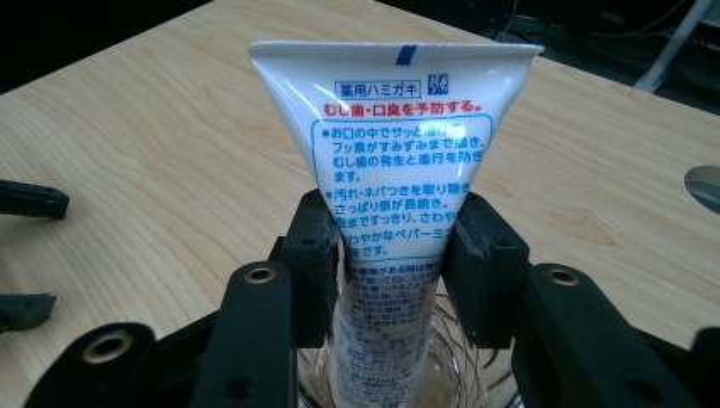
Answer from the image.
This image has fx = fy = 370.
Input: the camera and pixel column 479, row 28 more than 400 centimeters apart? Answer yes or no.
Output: No
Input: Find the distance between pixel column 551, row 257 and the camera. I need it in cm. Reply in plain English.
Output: Pixel column 551, row 257 appears at a camera distance of 22.2 centimeters.
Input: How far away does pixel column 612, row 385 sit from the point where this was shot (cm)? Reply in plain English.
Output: Pixel column 612, row 385 sits 4.9 centimeters from the camera.
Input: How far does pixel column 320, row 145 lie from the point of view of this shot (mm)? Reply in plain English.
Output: The distance between the lens and pixel column 320, row 145 is 84 millimeters.
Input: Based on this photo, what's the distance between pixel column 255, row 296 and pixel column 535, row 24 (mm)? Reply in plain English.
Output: From pixel column 255, row 296 to pixel column 535, row 24 it is 1912 millimeters.
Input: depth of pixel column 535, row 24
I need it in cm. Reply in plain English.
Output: Pixel column 535, row 24 appears at a camera distance of 160.5 centimeters.
